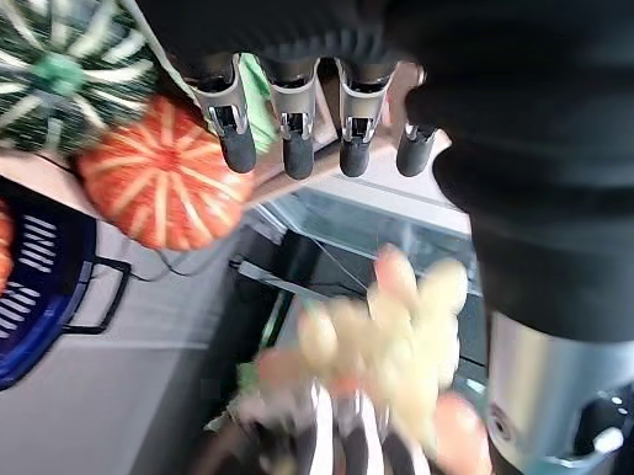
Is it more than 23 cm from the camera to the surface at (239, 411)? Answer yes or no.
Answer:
No
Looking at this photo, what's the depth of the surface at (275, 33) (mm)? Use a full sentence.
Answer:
From the viewpoint of this photo, the surface at (275, 33) is 82 mm away.
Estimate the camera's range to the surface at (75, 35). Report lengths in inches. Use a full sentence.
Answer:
Relative to the camera, the surface at (75, 35) sits at a depth of 14.7 in.
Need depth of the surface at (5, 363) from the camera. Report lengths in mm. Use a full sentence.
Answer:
From the lens, the surface at (5, 363) is about 594 mm away.
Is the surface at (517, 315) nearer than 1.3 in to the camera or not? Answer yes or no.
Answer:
No
